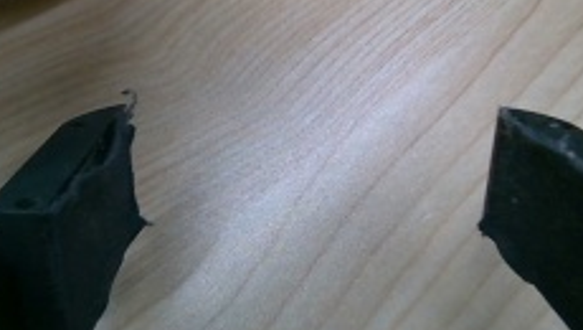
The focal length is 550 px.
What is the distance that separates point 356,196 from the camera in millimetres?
123

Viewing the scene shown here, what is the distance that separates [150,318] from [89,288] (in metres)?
0.04

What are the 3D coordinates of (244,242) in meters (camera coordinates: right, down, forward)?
(-0.010, 0.016, 0.116)

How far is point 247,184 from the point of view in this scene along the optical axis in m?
0.12

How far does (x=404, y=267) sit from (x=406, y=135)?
31 mm

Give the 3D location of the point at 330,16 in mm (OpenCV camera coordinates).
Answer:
(10, -39, 144)

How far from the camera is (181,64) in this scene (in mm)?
133

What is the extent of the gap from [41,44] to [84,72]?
0.01m

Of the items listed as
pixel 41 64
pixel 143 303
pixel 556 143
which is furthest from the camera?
pixel 41 64

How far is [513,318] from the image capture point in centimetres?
11.6

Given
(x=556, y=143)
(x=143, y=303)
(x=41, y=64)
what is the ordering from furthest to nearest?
1. (x=41, y=64)
2. (x=143, y=303)
3. (x=556, y=143)

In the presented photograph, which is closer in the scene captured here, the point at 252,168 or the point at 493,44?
the point at 252,168

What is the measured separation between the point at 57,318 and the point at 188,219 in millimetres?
50

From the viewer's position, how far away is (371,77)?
137 millimetres

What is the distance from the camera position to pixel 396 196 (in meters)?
0.12

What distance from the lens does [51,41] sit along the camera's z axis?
0.13 meters

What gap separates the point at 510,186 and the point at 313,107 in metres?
0.05

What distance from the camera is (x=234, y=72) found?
5.26 inches

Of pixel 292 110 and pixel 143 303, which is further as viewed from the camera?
pixel 292 110

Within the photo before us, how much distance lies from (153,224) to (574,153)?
7.9cm

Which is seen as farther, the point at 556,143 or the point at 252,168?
the point at 252,168

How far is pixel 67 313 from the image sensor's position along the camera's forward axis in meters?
0.07

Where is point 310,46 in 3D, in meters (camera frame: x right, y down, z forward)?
(0.005, -0.030, 0.139)
